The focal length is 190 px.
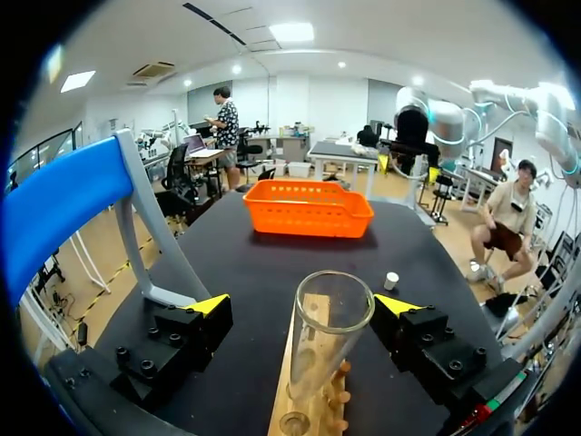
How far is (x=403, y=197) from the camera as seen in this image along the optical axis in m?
2.985

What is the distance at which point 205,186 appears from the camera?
2380 mm

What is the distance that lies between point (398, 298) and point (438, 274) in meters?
0.135

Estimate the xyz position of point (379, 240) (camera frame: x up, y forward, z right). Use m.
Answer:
(-0.032, 0.440, 0.195)

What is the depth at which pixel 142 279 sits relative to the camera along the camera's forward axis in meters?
0.234

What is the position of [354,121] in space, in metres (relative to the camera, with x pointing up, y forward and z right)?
(2.799, 4.393, 1.448)

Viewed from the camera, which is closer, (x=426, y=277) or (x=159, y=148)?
(x=426, y=277)

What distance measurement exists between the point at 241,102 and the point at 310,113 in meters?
2.000

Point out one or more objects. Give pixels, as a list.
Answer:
- clear glass test tube (320, 359)

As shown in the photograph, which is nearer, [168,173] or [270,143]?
[168,173]

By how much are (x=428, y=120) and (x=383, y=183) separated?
3736 mm

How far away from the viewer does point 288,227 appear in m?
0.440

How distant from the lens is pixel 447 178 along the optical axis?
2.077m

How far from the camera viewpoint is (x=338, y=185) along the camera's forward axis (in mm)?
514

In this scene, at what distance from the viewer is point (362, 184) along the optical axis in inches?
136.02

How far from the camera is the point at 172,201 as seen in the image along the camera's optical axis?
123.4cm

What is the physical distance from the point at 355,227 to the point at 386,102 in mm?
5401

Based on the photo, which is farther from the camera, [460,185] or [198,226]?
[460,185]
